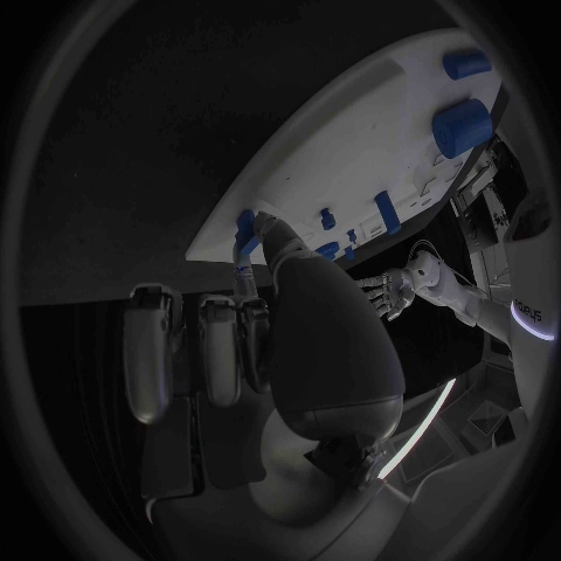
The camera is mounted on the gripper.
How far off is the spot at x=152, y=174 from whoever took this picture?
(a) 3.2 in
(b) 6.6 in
a

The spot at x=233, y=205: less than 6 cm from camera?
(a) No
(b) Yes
a

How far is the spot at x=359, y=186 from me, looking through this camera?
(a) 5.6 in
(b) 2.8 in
a

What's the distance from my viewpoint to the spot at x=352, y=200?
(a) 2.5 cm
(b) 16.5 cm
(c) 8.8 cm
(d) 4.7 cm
b

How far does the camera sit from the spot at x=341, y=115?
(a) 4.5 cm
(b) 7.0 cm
b

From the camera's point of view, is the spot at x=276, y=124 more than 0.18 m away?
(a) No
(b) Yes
a

